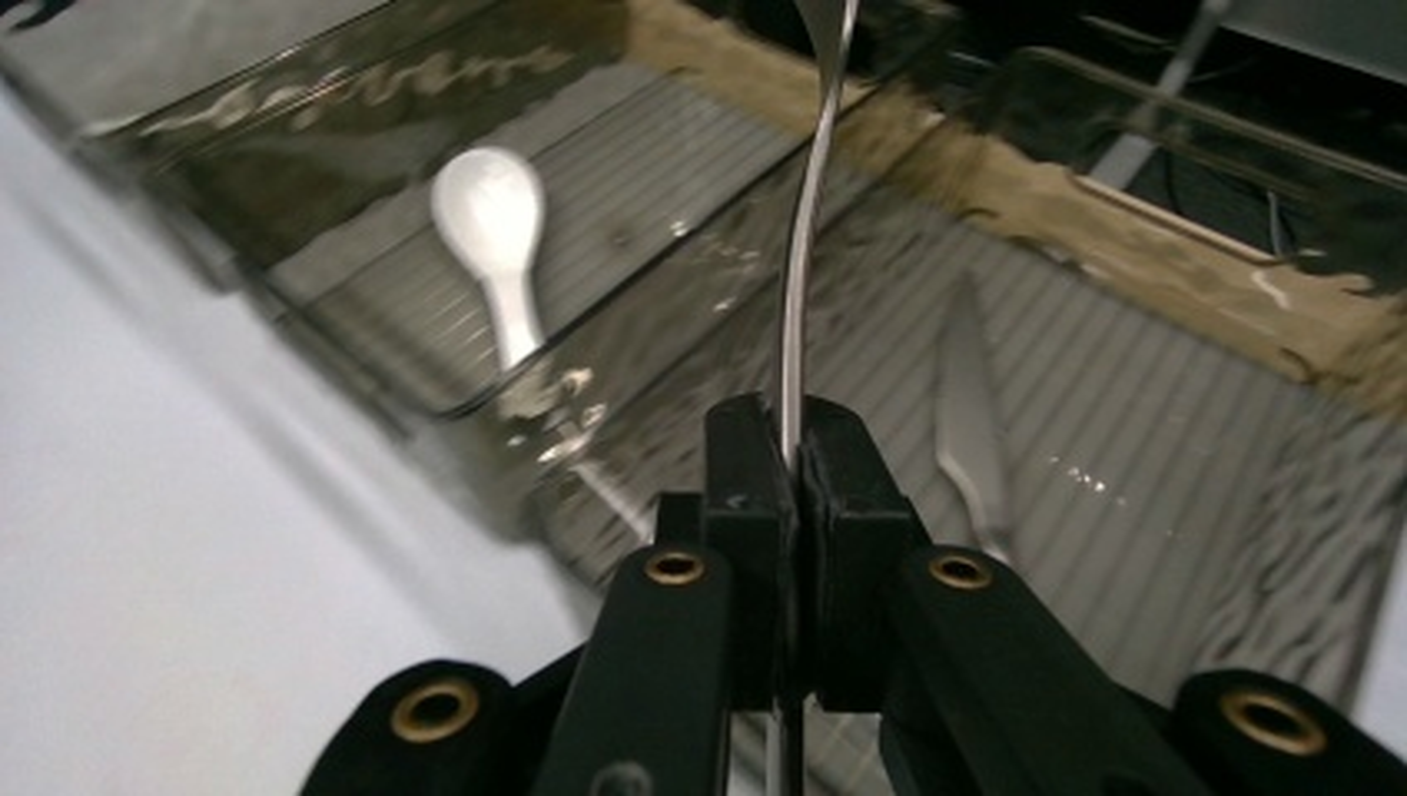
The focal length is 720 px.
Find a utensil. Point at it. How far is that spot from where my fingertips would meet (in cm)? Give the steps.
Where the fingertips would meet: pixel (759, 440), depth ~ 11.2 cm
Utensil: pixel (970, 422), depth ~ 25.7 cm
Ahead = object depth - fingertip depth = 25.7 - 11.2 = 14.5 cm
Right of the fingertips ~ 8.7 cm
Down from the fingertips ~ 0.2 cm
Total distance = sqrt(ahead**2 + right**2 + down**2) = sqrt(14.5**2 + 8.7**2 + 0.2**2) = 16.9 cm
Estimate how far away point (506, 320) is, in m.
0.270
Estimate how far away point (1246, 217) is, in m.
0.264
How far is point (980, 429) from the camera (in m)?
0.255
